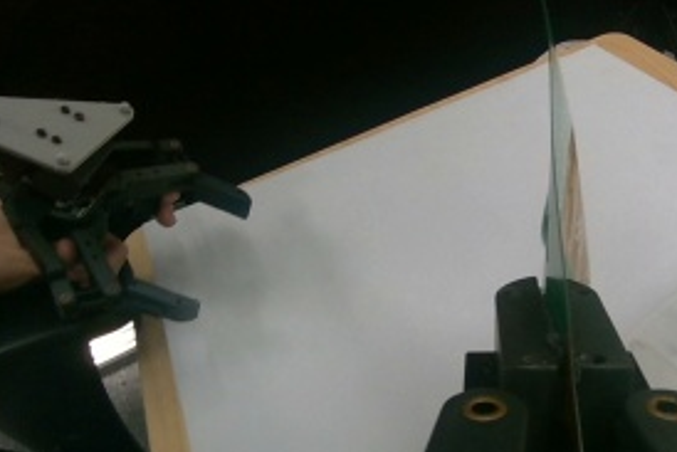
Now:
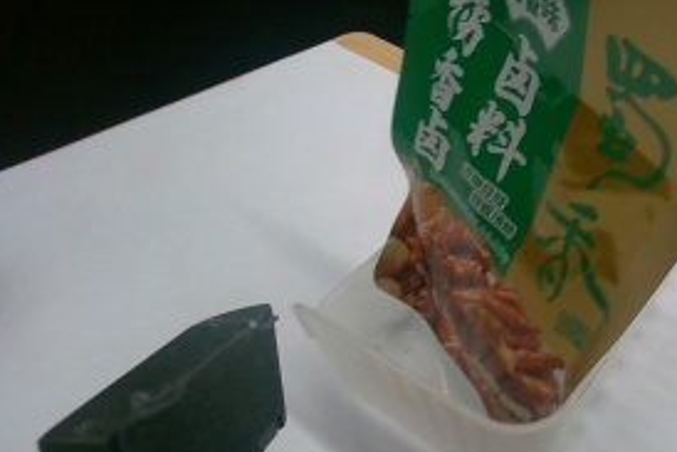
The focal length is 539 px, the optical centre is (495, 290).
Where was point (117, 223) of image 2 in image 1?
[415, 212]
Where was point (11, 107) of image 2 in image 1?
[302, 86]
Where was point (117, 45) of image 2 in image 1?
[382, 32]
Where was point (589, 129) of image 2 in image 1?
out of view
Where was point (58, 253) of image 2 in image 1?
[371, 233]
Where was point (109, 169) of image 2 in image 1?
[406, 160]
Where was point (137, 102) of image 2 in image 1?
[389, 83]
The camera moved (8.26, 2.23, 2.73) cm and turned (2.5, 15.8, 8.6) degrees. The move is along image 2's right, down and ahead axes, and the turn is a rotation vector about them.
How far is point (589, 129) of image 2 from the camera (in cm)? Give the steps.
Match in image 1: out of view, so can't triangulate
Estimated depth ≈ 16.5 cm
